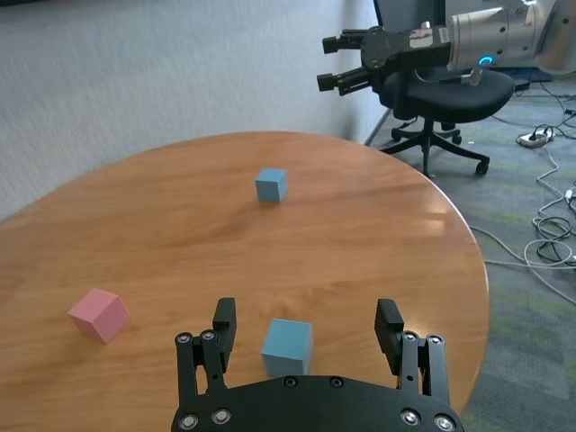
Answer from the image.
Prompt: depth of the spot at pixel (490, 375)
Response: About 38.8 in.

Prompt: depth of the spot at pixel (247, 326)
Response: About 11.8 in.

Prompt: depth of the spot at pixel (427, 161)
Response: About 71.7 in.

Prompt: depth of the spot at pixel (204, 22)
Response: About 30.1 in.

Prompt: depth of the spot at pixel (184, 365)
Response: About 5.2 in.

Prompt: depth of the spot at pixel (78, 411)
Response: About 10.1 in.

